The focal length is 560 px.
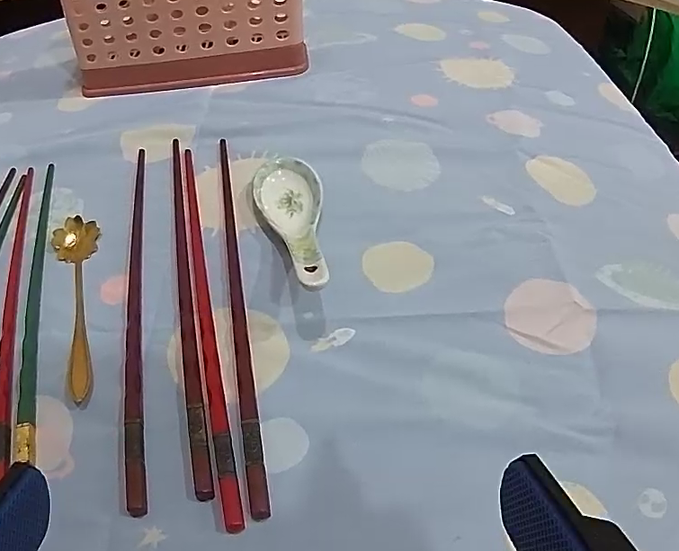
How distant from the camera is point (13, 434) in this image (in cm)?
20.6

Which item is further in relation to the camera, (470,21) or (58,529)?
(470,21)

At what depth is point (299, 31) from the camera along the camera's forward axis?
401 millimetres

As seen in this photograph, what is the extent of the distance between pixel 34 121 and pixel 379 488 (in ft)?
1.231

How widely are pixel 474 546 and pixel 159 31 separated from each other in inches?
15.34

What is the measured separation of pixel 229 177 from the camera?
0.325m

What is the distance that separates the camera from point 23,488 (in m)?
0.088

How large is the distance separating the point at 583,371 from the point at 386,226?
125 millimetres

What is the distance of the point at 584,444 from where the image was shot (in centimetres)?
21.1

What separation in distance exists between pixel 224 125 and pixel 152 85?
9.3 centimetres

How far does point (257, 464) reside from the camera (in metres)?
0.202

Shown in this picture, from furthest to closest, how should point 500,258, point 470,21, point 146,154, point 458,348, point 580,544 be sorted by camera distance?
point 470,21 > point 146,154 > point 500,258 > point 458,348 > point 580,544

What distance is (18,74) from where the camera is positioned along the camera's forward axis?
452 millimetres

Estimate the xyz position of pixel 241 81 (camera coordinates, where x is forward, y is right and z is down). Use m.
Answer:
(0.409, -0.073, -0.151)

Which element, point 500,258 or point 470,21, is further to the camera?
point 470,21

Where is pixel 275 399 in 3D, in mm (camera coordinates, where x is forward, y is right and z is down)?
(226, -26, 51)

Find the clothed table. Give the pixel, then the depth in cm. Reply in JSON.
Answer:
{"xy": [454, 390], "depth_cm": 22.9}

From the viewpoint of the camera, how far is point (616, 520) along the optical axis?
18.8 centimetres
